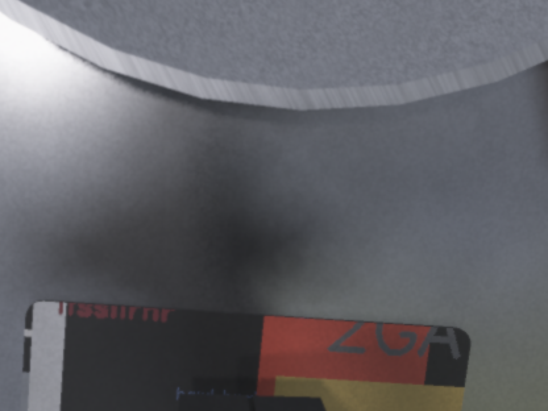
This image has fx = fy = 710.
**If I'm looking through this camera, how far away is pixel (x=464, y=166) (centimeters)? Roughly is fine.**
14 centimeters.

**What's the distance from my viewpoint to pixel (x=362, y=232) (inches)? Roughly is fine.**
5 inches.

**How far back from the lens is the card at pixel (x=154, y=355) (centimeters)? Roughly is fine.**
13 centimeters.

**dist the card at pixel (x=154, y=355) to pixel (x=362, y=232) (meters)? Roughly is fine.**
0.05 meters.

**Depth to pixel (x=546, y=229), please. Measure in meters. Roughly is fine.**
0.14 meters.

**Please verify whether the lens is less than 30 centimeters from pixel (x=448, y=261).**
Yes.

